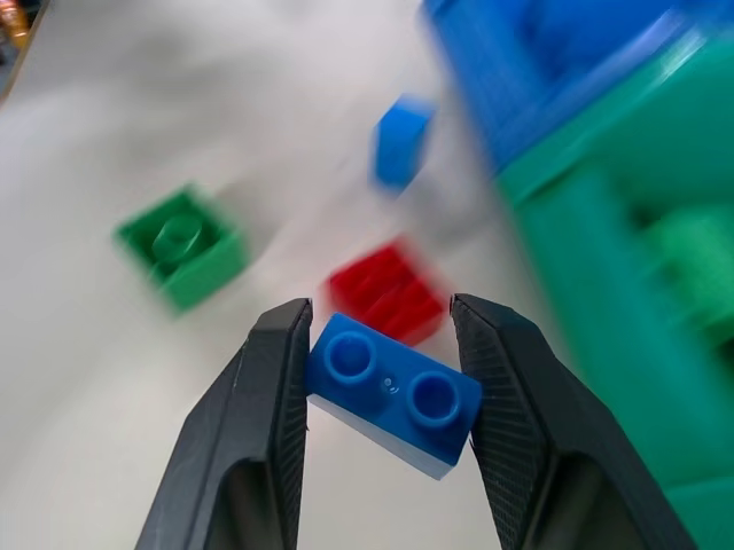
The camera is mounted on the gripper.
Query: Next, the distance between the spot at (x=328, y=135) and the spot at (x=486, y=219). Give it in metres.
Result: Measured in 3D, the distance from the spot at (x=328, y=135) to the spot at (x=486, y=219) is 0.091 m.
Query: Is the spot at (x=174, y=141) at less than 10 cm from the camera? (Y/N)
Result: N
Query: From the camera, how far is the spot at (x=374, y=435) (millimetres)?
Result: In this image, the depth of the spot at (x=374, y=435) is roughly 89 mm.
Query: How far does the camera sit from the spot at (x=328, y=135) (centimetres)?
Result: In camera coordinates, the spot at (x=328, y=135) has a depth of 23.2 cm.
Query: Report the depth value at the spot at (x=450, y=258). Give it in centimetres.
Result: In this image, the depth of the spot at (x=450, y=258) is roughly 19.4 cm.
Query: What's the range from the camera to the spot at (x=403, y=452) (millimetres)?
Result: The camera is separated from the spot at (x=403, y=452) by 87 mm.
